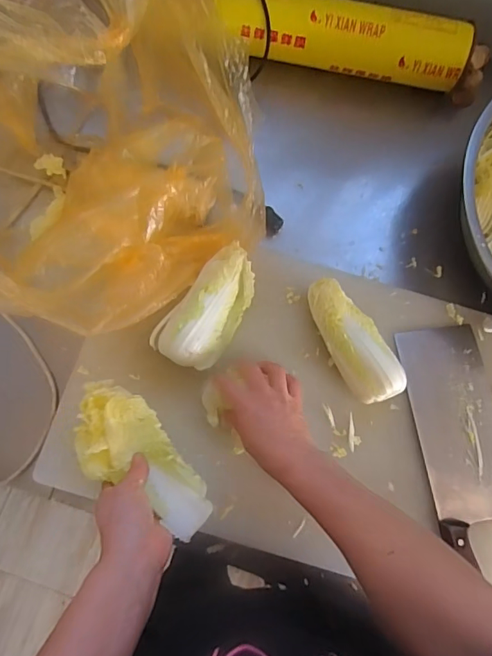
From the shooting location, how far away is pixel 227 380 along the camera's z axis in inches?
20.50

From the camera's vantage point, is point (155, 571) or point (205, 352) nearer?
point (155, 571)

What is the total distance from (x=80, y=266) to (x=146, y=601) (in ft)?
1.044

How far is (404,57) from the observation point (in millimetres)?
610

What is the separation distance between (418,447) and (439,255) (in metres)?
0.256

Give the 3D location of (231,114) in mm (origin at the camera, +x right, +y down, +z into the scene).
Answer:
(-15, -219, 475)

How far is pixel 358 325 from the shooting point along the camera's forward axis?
0.529 meters

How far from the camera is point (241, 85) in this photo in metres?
0.438

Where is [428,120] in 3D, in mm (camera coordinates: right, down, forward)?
(280, -319, 712)

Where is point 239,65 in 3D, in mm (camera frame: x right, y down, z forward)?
(-6, -241, 426)

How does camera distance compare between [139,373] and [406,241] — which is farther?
[406,241]

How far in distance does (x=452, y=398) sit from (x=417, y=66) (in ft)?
1.433

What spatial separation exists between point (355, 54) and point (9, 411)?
67.0 centimetres

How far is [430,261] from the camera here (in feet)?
2.043

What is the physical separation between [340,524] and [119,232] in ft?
1.186

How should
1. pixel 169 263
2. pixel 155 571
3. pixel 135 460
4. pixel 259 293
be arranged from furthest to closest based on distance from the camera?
pixel 259 293 > pixel 169 263 > pixel 135 460 > pixel 155 571

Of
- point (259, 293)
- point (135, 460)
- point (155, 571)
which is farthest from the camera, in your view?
point (259, 293)

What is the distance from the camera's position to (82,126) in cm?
62.8

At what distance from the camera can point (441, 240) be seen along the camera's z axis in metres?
0.623

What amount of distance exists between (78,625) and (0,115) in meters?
0.566

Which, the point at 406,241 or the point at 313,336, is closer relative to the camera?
the point at 313,336

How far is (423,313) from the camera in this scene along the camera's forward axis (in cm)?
58.4

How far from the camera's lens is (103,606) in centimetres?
35.3
